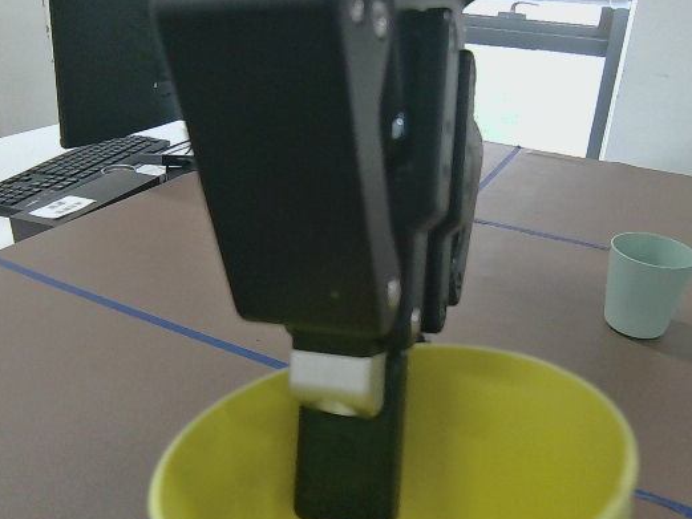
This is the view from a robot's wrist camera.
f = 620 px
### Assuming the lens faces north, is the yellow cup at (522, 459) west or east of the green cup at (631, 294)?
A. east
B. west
B. west

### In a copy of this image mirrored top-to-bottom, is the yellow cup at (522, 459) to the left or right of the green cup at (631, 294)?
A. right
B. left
B. left

